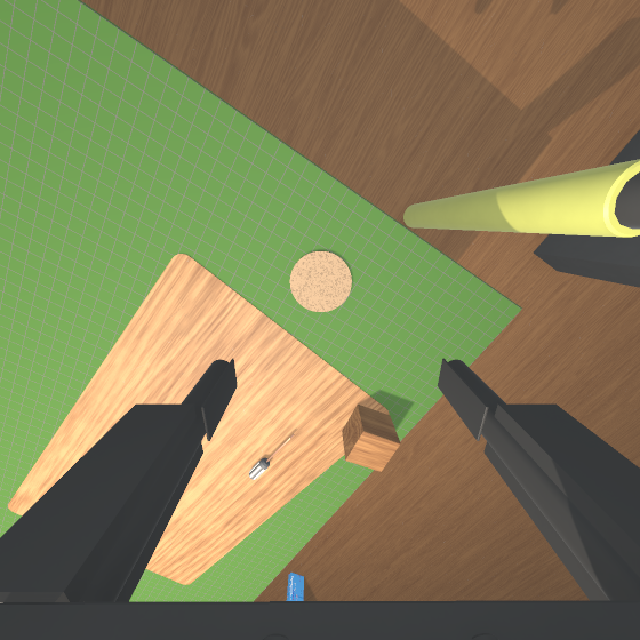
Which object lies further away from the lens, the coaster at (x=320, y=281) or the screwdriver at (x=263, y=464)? The screwdriver.
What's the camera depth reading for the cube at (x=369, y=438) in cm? 38.4 centimetres.
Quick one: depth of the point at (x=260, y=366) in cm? 41.1 centimetres.
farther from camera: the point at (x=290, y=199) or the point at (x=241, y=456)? The point at (x=241, y=456).
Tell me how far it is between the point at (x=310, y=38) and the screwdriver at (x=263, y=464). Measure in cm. 126.1 centimetres.
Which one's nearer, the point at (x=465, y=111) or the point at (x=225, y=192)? The point at (x=225, y=192).
